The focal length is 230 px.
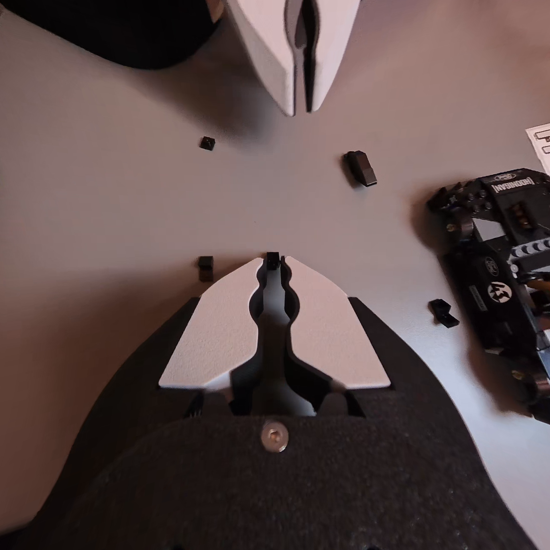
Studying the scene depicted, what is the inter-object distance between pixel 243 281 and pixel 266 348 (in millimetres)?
56

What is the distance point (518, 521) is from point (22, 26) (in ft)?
1.561

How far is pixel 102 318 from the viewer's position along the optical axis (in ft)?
0.455

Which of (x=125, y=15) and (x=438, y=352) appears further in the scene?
(x=125, y=15)

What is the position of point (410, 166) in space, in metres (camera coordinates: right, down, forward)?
(0.104, -0.083, 0.177)

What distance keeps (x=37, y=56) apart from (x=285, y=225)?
0.759 feet

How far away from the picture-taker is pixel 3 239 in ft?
0.475

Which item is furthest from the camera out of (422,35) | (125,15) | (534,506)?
(422,35)

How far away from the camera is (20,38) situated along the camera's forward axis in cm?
17.9

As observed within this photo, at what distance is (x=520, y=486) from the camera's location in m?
0.133

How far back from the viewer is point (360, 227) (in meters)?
0.163

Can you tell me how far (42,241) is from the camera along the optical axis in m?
0.147

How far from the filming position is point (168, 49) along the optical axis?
17.5cm

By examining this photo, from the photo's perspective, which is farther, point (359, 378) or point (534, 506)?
point (534, 506)

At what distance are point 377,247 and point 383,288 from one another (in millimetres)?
29

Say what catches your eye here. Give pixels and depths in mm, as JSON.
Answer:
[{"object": "bracket", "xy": [443, 312], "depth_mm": 149}, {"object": "grey table", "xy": [119, 208], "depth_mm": 155}, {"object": "slope brick", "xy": [360, 168], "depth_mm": 160}]

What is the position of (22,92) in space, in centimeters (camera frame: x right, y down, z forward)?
(-18.5, -13.3, 16.9)

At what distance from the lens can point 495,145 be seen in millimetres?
186
